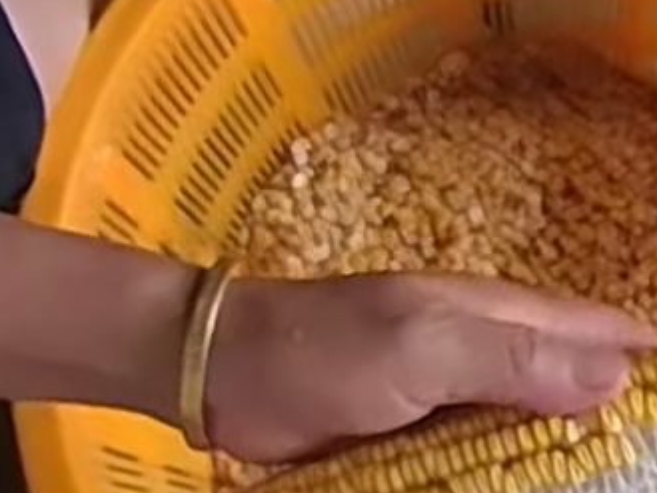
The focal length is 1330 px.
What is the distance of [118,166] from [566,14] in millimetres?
280

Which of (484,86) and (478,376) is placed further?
(484,86)

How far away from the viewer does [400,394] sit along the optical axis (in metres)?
0.343

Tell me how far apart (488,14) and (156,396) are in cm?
40.7

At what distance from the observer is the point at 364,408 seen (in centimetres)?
34.9

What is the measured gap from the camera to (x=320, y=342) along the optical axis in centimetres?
35.0

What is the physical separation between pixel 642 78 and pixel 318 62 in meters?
0.195

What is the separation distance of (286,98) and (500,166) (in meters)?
0.117

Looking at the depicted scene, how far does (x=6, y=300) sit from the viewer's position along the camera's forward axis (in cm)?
37.5

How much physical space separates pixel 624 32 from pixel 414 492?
44.0 centimetres

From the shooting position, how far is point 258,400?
359 mm

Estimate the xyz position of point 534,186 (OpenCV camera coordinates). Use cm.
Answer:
(11.0, -3.2, 70.2)

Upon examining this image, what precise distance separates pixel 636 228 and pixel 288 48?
7.89 inches

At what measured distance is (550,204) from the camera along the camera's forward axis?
705mm

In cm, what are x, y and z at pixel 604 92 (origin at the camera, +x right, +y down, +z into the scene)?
(15.7, -8.8, 74.7)

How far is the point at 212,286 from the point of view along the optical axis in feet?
1.196

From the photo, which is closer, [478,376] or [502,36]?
[478,376]

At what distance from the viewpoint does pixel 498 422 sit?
1.172 ft

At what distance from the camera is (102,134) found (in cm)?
56.0

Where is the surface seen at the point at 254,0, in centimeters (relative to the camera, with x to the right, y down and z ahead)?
(-3.4, -11.3, 61.6)
